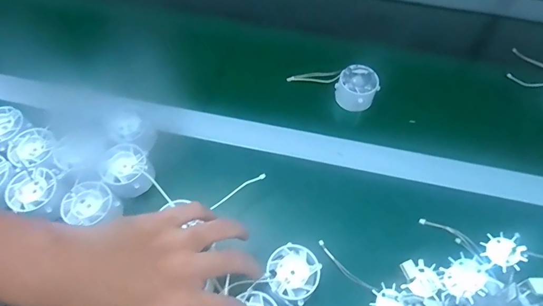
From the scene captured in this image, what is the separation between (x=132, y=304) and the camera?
0.826 ft

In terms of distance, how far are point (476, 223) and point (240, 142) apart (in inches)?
10.96

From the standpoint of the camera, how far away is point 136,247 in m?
0.262

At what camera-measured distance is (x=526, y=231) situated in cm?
38.7

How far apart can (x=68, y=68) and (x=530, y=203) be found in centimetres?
87.4

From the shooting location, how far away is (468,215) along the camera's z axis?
395 millimetres

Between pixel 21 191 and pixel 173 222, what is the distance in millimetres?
203

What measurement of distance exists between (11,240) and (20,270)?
19 millimetres

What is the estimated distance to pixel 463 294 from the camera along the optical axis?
34.5 centimetres

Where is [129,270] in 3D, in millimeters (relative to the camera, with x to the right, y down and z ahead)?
(-97, 81, 248)

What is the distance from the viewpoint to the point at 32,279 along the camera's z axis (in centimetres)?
22.3

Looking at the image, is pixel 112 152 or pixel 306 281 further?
pixel 112 152

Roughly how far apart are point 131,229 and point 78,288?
0.050 m

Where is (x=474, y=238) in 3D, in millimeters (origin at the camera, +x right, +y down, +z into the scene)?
(215, 91, 384)

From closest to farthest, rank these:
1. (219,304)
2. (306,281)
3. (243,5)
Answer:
(219,304), (306,281), (243,5)

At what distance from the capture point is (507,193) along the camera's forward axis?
0.403 m

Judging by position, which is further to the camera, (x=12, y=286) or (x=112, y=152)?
(x=112, y=152)

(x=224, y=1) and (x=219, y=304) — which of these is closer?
(x=219, y=304)

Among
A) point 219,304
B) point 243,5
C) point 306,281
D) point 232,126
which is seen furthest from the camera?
point 243,5

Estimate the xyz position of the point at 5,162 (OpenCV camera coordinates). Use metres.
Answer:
(-0.285, 0.010, 0.389)

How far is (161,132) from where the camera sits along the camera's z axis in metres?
0.438

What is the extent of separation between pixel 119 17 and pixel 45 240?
61.8cm

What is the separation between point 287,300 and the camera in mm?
327
